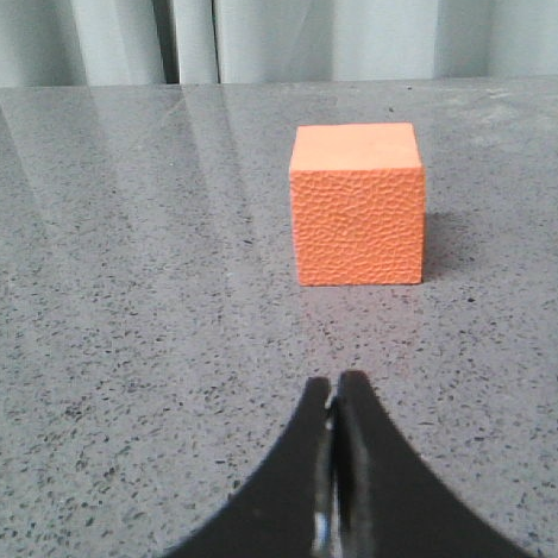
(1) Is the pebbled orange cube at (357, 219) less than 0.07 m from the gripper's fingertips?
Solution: No
